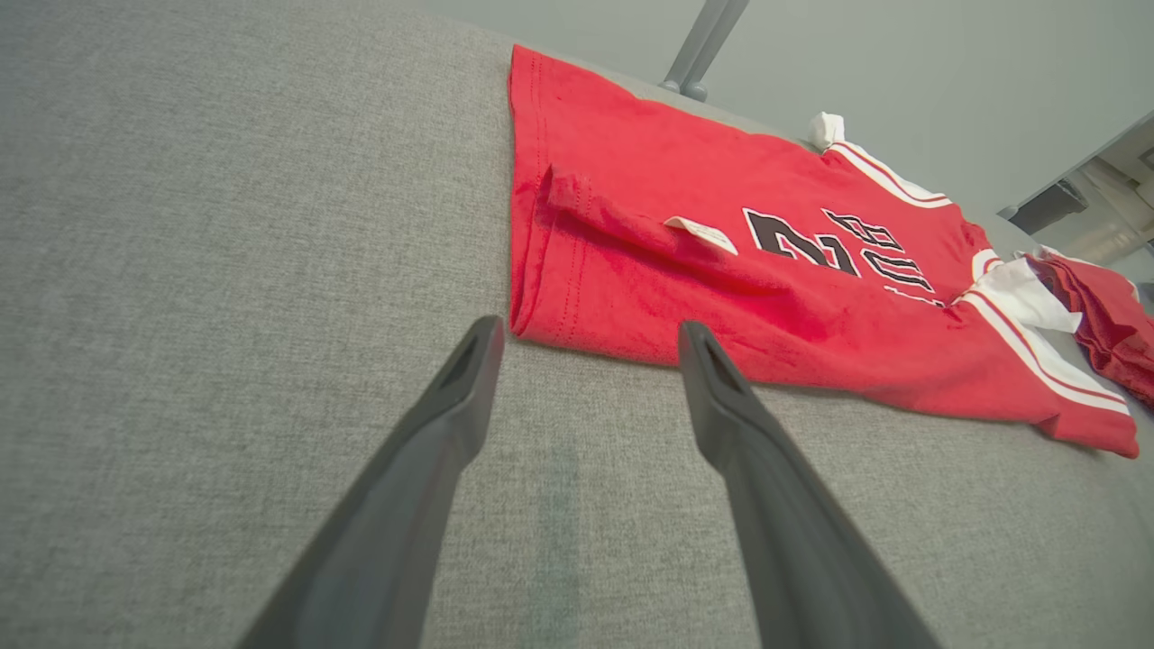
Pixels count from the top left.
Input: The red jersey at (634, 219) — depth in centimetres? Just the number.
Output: 18.6
